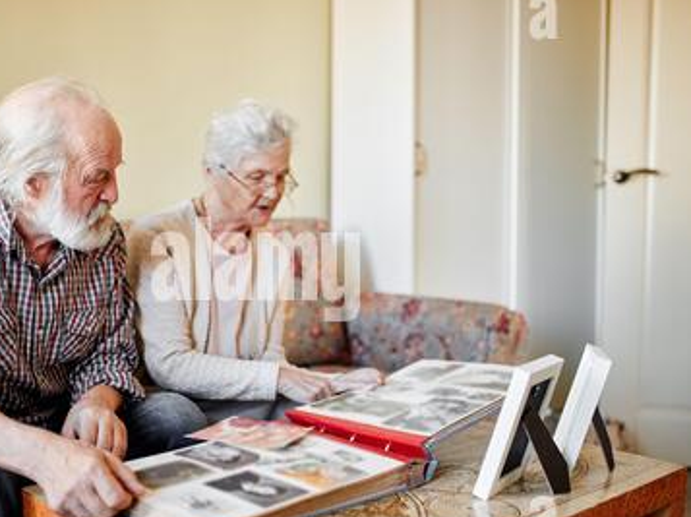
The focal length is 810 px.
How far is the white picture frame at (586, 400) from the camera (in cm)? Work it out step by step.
Edge pixels: (603, 350), (564, 458)
Physical size ≈ 16.0 cm
Apparent size = √((603 - 564)² + (458 - 350)²) = 115 px
Depth = focal length · physical size / apparent size = 810 · 16.0 / 115 = 112.7 cm
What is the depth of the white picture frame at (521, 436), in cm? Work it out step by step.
Edge pixels: (554, 355), (554, 492)
Physical size ≈ 17.6 cm
Apparent size = 492 - 355 = 137 px
Depth = focal length · physical size / apparent size = 810 · 17.6 / 137 = 104.1 cm
